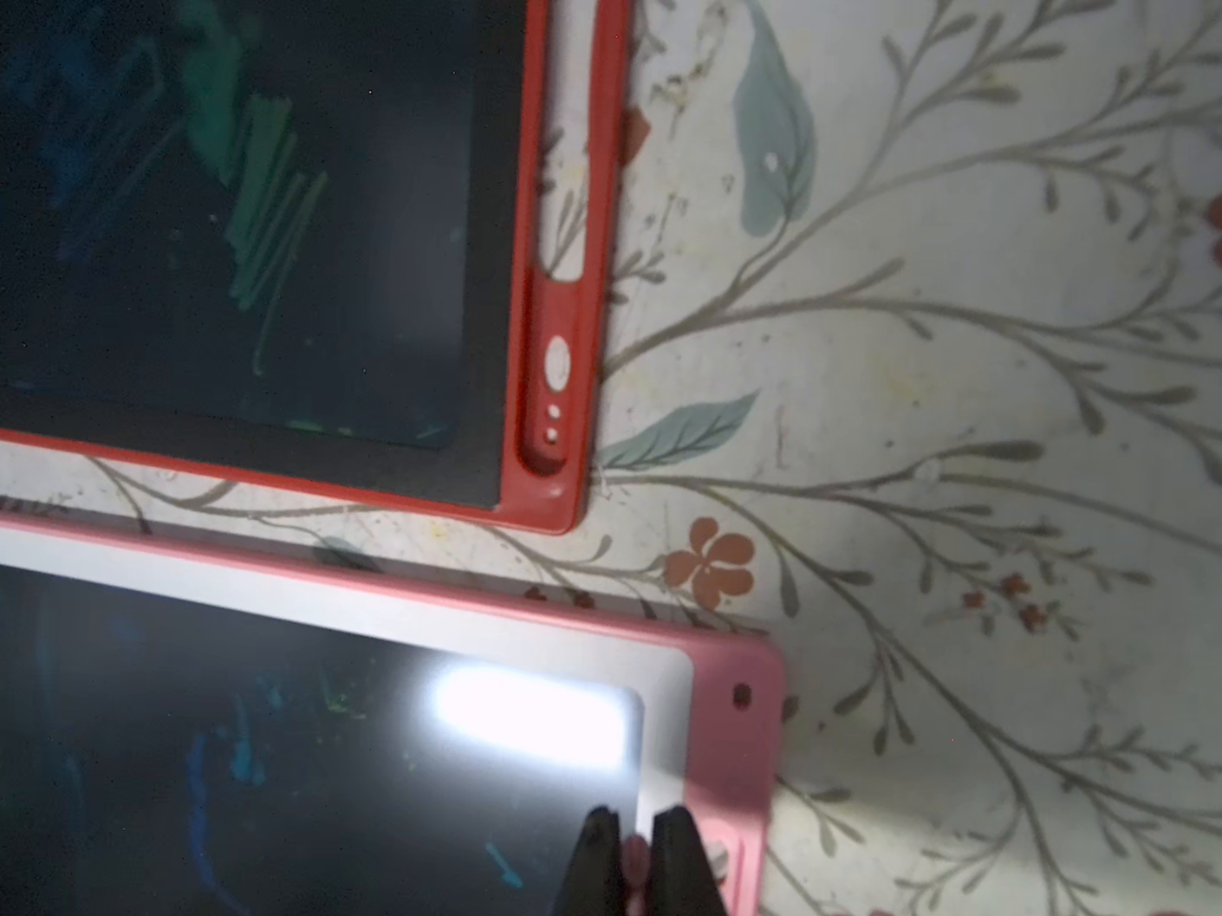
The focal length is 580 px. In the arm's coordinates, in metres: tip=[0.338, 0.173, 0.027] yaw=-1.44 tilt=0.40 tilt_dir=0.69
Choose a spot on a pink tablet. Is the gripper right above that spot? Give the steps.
Pink tablet: pixel (217, 789)
Going straight down, the gripper lands at: (666, 794)
Error right in the picture ≈ -0.106 m
Error up in the picture ≈ -0.015 m
Picture right, in the arm's axes = (cos(yaw), sin(yaw)) = (cos(-1.44), sin(-1.44)) = (0.130, -0.991)
Picture up, in the arm's axes = (-sin(yaw), cos(yaw)) = (0.991, 0.130)
Move = error right × picture right + error up × picture up = -0.106 × (0.130, -0.991) + (-0.015) × (0.991, 0.130) = (-0.029, 0.103) m
Target = tip + move = (0.338, 0.173) + (-0.029, 0.103) = (0.309, 0.276) m
Length of the move = √((-0.029)² + 0.103²) = 0.107 m
Lined up (within 0.02 m)? 0.107 ≥ 0.02, so no
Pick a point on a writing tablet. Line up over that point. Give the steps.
Writing tablet: pixel (189, 218)
Going straight down, the gripper lands at: (666, 794)
Error right in the picture ≈ -0.096 m
Error up in the picture ≈ 0.100 m
Picture right, in the arm's axes = (cos(yaw), sin(yaw)) = (cos(-1.44), sin(-1.44)) = (0.130, -0.991)
Picture up, in the arm's axes = (-sin(yaw), cos(yaw)) = (0.991, 0.130)
Move = error right × picture right + error up × picture up = -0.096 × (0.130, -0.991) + 0.100 × (0.991, 0.130) = (0.087, 0.108) m
Target = tip + move = (0.338, 0.173) + (0.087, 0.108) = (0.425, 0.281) m
Length of the move = √(0.087² + 0.108²) = 0.139 m
Lined up before the move (within 0.02 m)? 0.139 ≥ 0.02, so no
